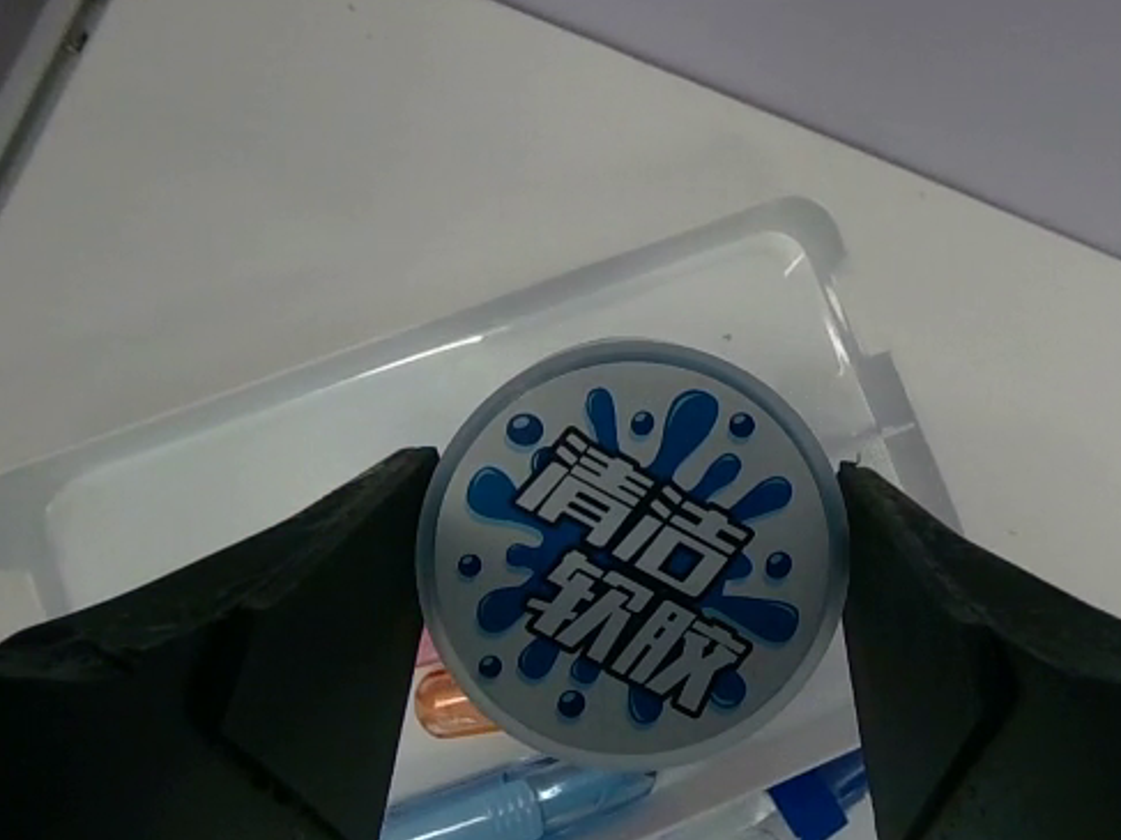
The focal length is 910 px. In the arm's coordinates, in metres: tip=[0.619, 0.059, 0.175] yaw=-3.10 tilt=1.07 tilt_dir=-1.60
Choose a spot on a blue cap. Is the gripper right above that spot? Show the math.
Blue cap: at (818, 797)
Spot straight below the gripper: (635, 479)
Offset right in the image ≈ 0.066 m
Offset up in the image ≈ -0.084 m
Image right, in the arm's axes = (cos(yaw), sin(yaw)) = (cos(-3.10), sin(-3.10)) = (-0.999, -0.042)
Image up, in the arm's axes = (-sin(yaw), cos(yaw)) = (0.042, -0.999)
Move = offset right × image right + offset up × image up = 0.066 × (-0.999, -0.042) + (-0.084) × (0.042, -0.999) = (-0.069, 0.081) m
New position = tip + move = (0.619, 0.059) + (-0.069, 0.081) = (0.550, 0.140) m
Length of the move = √((-0.069)² + 0.081²) = 0.106 m
Lined up (within 0.02 m)? 0.106 ≥ 0.02, so no
